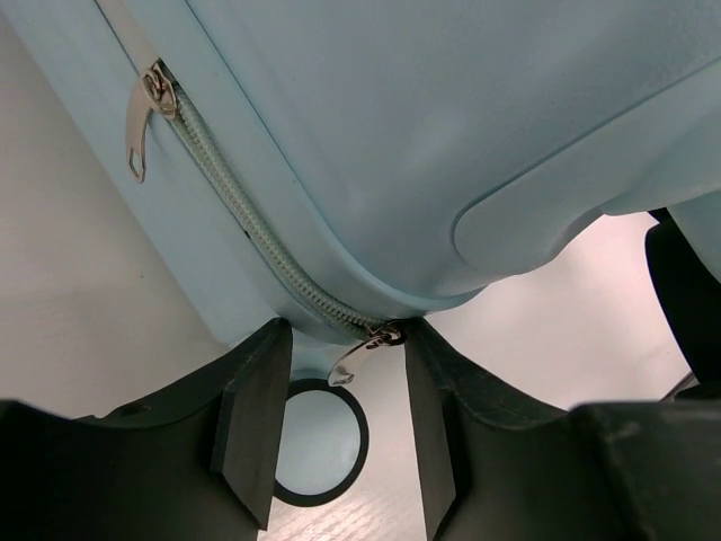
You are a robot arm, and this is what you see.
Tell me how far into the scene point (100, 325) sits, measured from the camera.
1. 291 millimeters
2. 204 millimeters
2
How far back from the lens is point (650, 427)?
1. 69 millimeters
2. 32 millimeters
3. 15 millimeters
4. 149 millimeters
2
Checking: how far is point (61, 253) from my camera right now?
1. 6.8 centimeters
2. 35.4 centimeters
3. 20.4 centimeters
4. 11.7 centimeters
3
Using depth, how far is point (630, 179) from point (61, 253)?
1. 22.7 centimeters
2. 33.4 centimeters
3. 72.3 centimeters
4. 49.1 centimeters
1
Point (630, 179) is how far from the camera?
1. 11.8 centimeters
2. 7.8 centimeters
2
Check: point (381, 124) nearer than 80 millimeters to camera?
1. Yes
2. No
2
